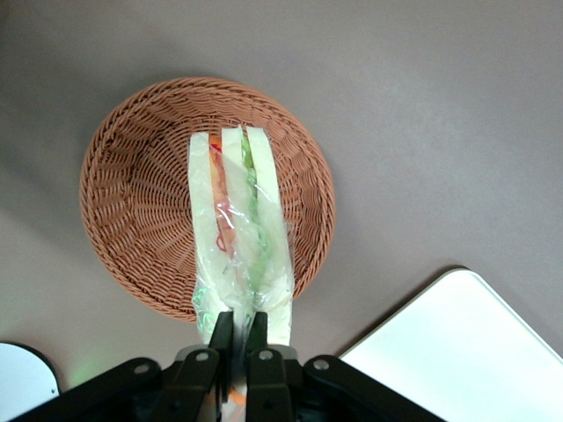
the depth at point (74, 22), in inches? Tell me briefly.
Looks like 14.9 inches.
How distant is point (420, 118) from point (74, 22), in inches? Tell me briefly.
Somewhere around 16.0 inches.
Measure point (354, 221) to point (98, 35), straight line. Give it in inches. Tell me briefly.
~14.6 inches
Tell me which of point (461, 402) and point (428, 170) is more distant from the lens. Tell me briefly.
Farther: point (461, 402)
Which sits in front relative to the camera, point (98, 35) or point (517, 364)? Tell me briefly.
It looks like point (98, 35) is nearer.
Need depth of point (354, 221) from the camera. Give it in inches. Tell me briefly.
The camera is 17.4 inches from point (354, 221).
